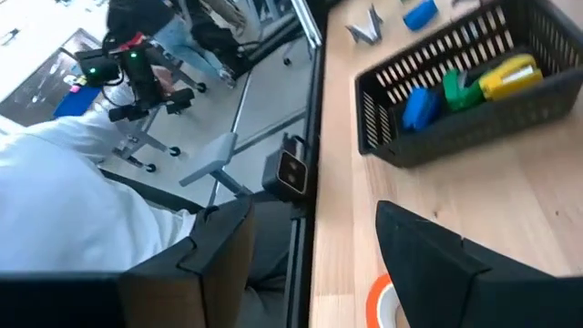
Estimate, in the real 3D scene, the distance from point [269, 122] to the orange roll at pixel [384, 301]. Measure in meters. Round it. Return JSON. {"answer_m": 2.16}
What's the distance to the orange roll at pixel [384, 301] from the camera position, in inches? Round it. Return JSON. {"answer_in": 8}
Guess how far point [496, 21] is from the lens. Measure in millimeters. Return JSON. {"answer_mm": 245}
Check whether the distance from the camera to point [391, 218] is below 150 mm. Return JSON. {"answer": true}
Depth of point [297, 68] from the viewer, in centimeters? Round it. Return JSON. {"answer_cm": 248}
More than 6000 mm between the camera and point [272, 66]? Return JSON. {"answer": false}
